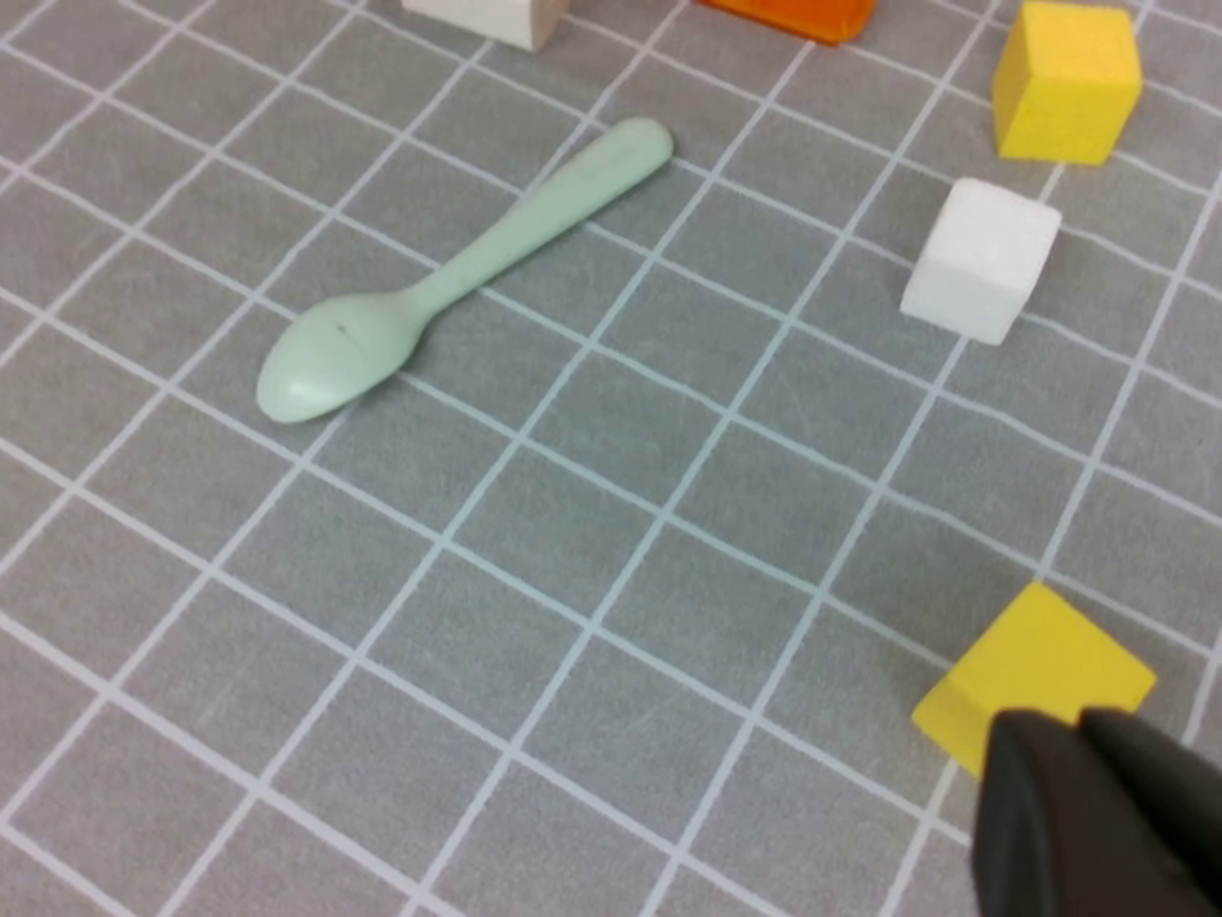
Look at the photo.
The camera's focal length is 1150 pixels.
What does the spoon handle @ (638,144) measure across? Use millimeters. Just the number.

15

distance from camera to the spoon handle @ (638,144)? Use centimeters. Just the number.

37.2

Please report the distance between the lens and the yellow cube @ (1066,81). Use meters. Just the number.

0.355

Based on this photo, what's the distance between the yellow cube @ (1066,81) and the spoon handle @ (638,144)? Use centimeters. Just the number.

13.1

